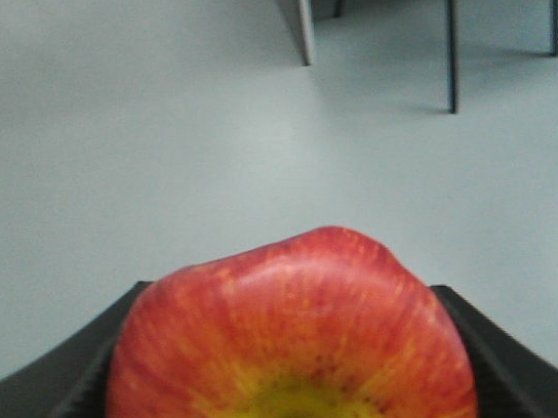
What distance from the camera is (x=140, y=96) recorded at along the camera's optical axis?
1482mm

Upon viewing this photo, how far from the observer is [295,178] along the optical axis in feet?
4.209

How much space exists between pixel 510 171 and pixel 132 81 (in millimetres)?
1074

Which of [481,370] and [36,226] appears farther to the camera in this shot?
[36,226]

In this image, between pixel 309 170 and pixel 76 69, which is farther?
pixel 76 69

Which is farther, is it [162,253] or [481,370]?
[162,253]

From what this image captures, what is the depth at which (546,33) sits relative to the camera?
137.8 centimetres

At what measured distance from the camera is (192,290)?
0.297 ft

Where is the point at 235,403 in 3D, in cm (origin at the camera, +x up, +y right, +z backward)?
(-3.0, -0.7, -8.0)

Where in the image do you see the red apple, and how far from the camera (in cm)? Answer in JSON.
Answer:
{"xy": [292, 353], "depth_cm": 8.6}

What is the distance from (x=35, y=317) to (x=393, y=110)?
1017mm

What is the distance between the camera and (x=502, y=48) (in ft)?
4.515

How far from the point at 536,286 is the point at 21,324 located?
3.790 feet

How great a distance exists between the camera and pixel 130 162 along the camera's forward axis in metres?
1.379

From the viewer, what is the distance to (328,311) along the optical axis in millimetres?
81

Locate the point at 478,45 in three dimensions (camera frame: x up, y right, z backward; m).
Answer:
(0.458, 0.557, -1.394)

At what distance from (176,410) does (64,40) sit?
1.800m

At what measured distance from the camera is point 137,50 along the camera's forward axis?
5.154 ft
